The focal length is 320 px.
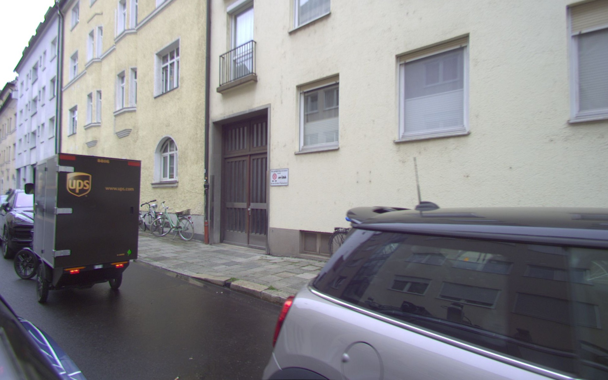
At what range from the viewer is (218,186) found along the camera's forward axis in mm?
9514

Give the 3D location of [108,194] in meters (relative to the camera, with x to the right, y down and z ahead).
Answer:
(-2.56, 0.07, 4.24)

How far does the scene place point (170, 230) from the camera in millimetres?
9917

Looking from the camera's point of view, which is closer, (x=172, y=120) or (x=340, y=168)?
(x=340, y=168)

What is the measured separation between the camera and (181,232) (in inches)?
403

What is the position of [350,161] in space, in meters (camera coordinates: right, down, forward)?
(1.01, -0.54, 6.23)

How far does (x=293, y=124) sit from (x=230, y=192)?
10.9ft

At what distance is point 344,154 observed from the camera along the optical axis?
636 cm

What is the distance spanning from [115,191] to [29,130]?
1264 inches

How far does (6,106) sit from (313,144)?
44283 millimetres

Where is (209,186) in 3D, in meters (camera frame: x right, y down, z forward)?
(-2.68, -0.08, 9.41)

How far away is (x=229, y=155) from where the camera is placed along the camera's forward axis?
946 centimetres

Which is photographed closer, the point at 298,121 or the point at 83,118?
the point at 298,121

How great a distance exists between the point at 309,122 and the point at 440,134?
119 inches

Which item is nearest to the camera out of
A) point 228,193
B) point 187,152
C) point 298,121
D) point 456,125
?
point 456,125

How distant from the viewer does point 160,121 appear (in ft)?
38.2

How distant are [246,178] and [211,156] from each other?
1380 millimetres

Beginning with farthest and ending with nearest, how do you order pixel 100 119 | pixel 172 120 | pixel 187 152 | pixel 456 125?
pixel 100 119
pixel 172 120
pixel 187 152
pixel 456 125

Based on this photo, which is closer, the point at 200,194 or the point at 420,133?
the point at 420,133

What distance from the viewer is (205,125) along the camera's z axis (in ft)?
30.8

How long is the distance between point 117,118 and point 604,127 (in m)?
15.7

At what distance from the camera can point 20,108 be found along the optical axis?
31405mm

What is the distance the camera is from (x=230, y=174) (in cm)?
955
